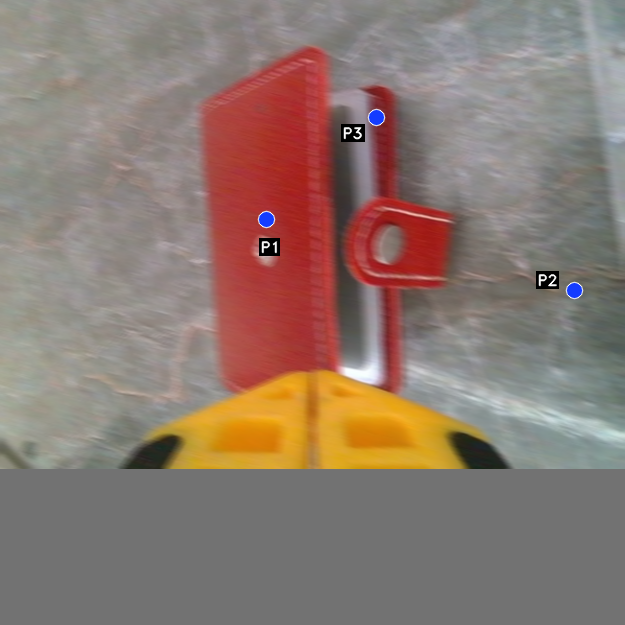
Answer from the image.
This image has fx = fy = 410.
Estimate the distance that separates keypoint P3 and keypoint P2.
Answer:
Roughly 2.9 inches.
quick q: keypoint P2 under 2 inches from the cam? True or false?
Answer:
False.
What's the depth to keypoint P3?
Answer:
Roughly 4.9 inches.
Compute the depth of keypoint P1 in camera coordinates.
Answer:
Roughly 5.0 inches.
